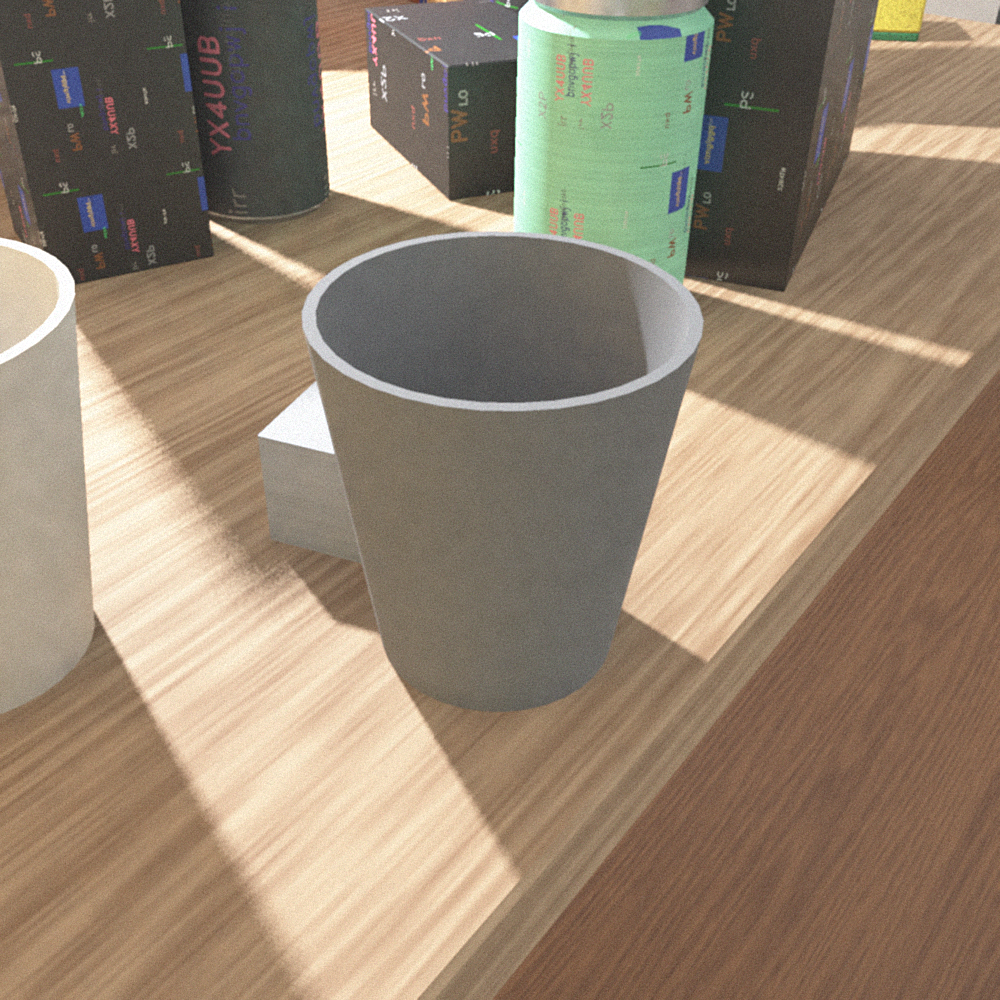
Order the box seen at (447,91) and the cup seen at (499,488) by distance to the camera: which is closest?
the cup
Estimate the distance between the camera and the spot at pixel (717,72).
0.453 m
dist the box seen at (447,91) to the cup seen at (499,488)?
0.361 m
Can you tell how far the spot at pixel (320,338) is from the camera?
0.245 m
What is the true 3D distance from the spot at pixel (710,302) to the spot at pixel (286,204)?
0.205 m
